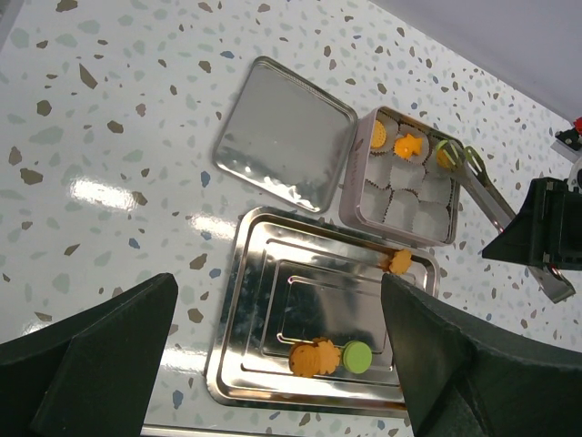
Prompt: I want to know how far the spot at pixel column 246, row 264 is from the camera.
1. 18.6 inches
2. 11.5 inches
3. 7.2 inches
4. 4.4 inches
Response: 1.

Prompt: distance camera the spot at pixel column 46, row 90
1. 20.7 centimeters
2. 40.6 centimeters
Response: 2.

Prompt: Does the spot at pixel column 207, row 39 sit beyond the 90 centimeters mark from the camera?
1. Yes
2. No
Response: 2.

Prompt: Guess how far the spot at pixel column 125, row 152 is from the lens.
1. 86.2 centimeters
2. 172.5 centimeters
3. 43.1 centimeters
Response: 3.

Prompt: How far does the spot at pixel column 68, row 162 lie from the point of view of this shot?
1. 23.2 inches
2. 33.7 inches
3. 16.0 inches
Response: 3.

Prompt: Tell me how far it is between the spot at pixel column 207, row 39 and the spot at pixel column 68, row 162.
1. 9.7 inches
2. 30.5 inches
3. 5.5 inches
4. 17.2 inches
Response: 1.

